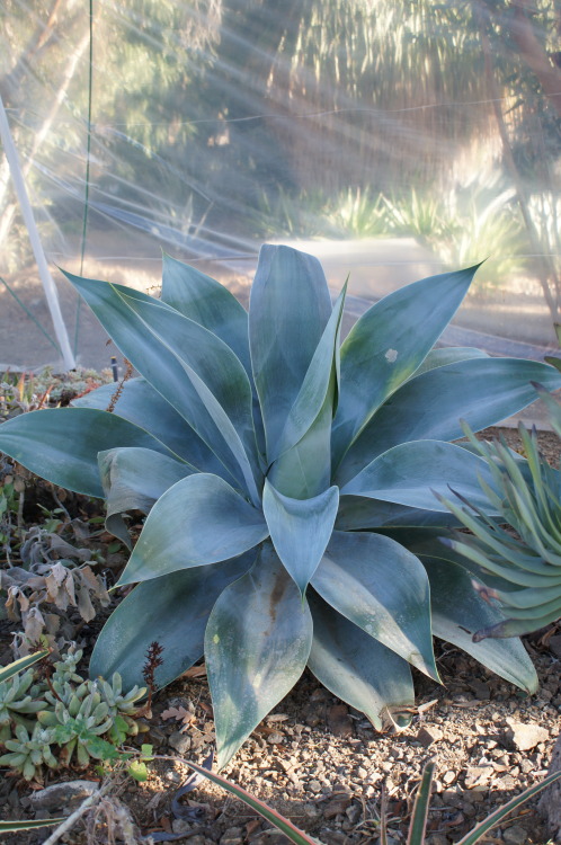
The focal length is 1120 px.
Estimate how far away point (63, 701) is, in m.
1.356
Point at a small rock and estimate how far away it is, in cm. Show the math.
Pixel: (63, 794)
Edges: (30, 802), (98, 785)
Span in the image = √((98 − 30)² + (802 − 785)²) = 70 px
True span ≈ 8.1 cm
Distance = focal length × true span / span in the image = 1120 × 8.1 / 70 = 129.6 cm
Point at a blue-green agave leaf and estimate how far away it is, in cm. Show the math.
Pixel: (255, 649)
Edges: (225, 764), (275, 552)
Span in the image = √((275 − 225)² + (764 − 552)²) = 218 px
True span ≈ 26.7 cm
Distance = focal length × true span / span in the image = 1120 × 26.7 / 218 = 137.2 cm
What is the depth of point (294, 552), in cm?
130.6
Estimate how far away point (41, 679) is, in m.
1.422
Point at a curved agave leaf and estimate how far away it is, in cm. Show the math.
Pixel: (162, 363)
Edges: (68, 273), (252, 485)
Span in the image = √((252 − 68)² + (485 − 273)²) = 281 px
True span ≈ 38.9 cm
Distance = focal length × true span / span in the image = 1120 × 38.9 / 281 = 155.0 cm
